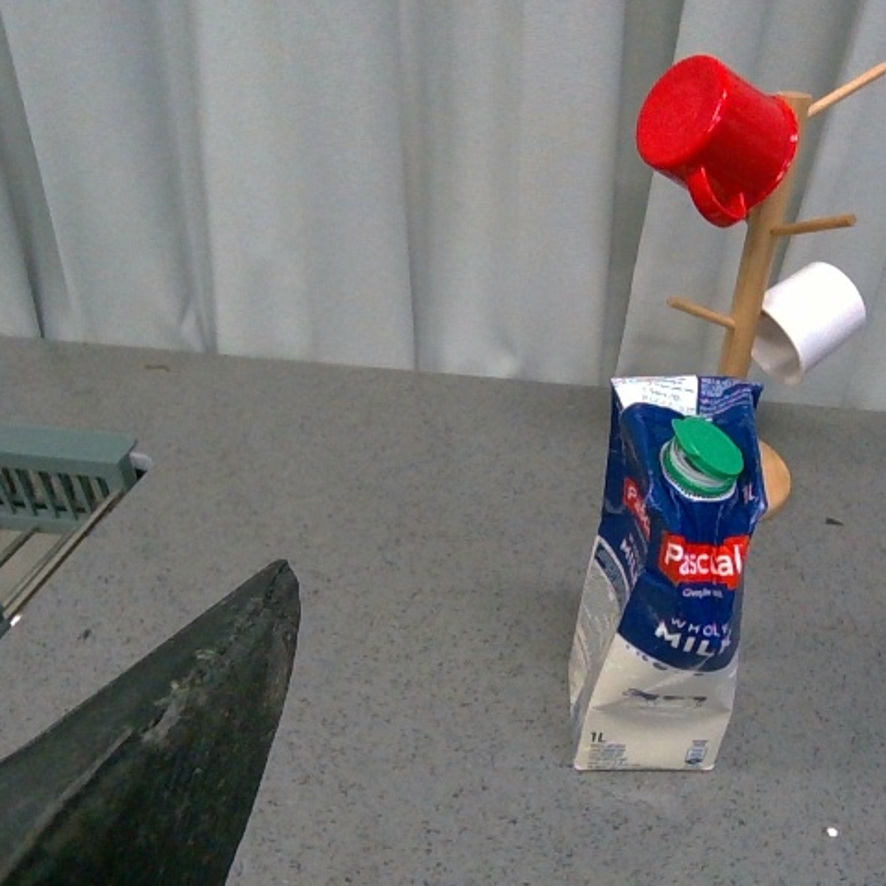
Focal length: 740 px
Q1. How far the fingers are from the red mug?
A1. 0.371m

